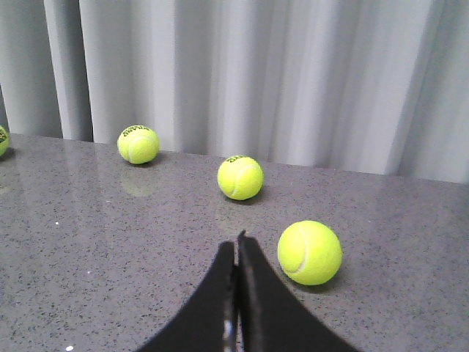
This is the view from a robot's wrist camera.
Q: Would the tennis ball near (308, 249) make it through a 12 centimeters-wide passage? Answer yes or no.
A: Yes.
